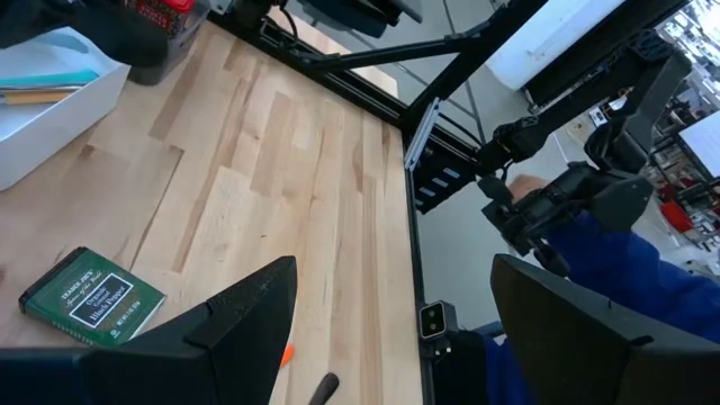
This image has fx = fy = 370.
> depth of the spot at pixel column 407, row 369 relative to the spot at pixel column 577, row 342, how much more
The spot at pixel column 407, row 369 is 40.0 centimeters farther back.
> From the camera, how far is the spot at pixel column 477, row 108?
Maybe 326.9 centimeters.
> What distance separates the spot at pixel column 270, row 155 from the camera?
It's 52.4 centimeters away.
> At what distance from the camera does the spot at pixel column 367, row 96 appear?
The camera is 73.2 centimeters from the spot at pixel column 367, row 96.
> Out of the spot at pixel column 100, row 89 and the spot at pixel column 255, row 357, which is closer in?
The spot at pixel column 255, row 357 is closest.
